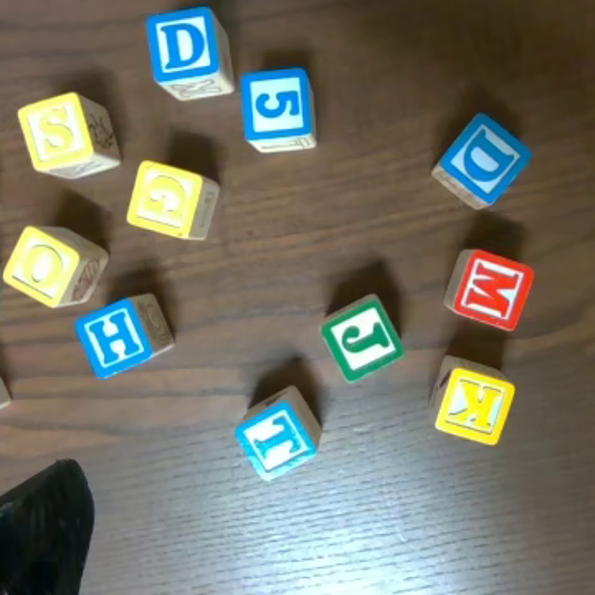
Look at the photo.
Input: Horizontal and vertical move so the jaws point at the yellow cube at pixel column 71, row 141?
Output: 12.6 cm left / 3.3 cm up
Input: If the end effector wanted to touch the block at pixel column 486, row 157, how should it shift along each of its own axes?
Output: 6.2 cm right / 2.8 cm up / 17.0 cm forward
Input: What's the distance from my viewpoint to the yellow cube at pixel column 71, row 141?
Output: 24.6 cm
